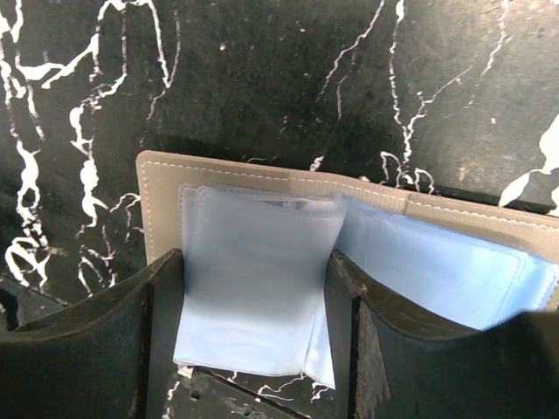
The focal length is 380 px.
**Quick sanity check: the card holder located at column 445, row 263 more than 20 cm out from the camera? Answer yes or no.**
No

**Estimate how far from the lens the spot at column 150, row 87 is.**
Around 14.4 cm

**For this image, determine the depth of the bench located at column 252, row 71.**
Around 13.1 cm

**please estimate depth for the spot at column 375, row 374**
Around 7.7 cm

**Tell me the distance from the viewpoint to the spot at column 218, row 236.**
Around 13.5 cm

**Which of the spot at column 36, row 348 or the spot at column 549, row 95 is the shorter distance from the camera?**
The spot at column 36, row 348

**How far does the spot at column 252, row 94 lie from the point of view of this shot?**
Around 13.5 cm

